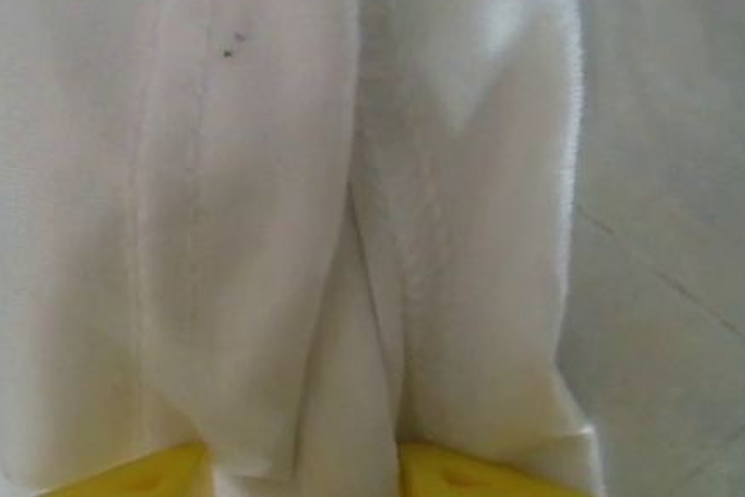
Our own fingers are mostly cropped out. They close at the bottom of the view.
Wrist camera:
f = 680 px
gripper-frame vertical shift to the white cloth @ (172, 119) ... up 0.05 meters
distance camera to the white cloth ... 0.09 meters
